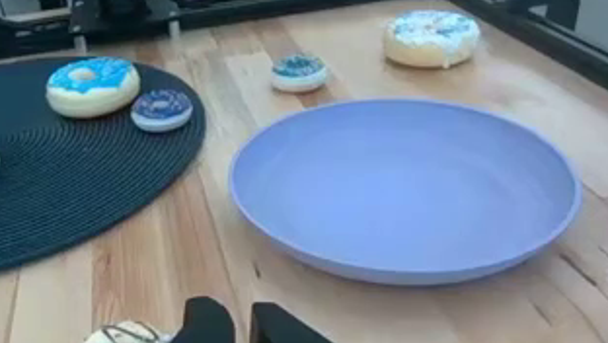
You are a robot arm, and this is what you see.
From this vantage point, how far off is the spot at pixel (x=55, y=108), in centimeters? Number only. 52.4
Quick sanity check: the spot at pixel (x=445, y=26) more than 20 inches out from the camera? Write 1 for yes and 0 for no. 1
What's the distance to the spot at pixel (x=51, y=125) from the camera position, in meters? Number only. 0.514
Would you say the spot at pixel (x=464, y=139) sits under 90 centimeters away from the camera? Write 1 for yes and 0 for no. 1
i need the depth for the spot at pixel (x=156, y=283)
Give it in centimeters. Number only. 34.1
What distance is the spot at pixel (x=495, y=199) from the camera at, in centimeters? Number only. 39.9
